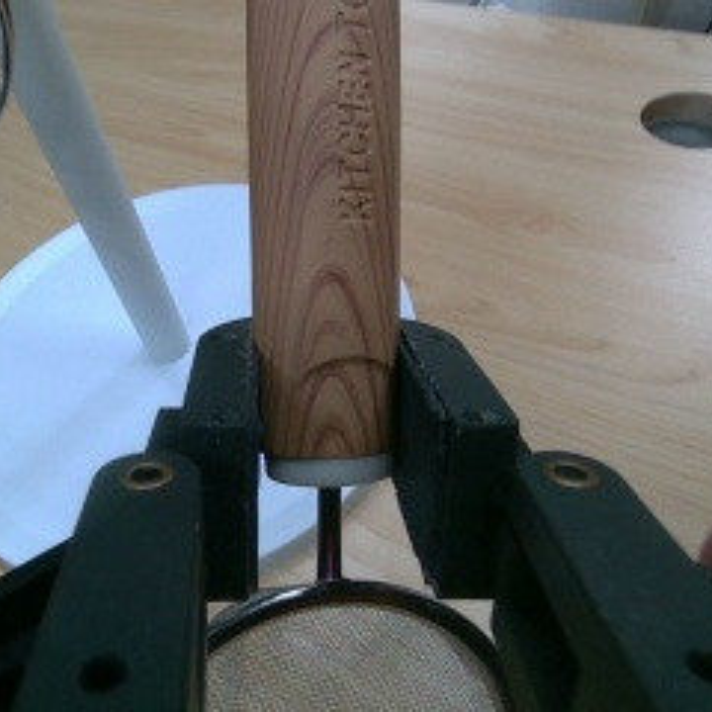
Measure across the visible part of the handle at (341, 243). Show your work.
True size: about 2.1 cm
Edge pixels: (253, 243), (399, 243)
Size in the image = 399 - 253 = 146 px
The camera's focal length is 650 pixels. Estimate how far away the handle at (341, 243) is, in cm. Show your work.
Distance from the camera = focal length * true size / size in the image = 650 * 2.1 / 146 = 9.3 cm
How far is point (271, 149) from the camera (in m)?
0.093
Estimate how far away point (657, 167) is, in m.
0.313
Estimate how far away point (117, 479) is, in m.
0.071
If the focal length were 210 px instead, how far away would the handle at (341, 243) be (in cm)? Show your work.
Distance from the camera = focal length * true size / size in the image = 210 * 2.1 / 146 = 3.0 cm
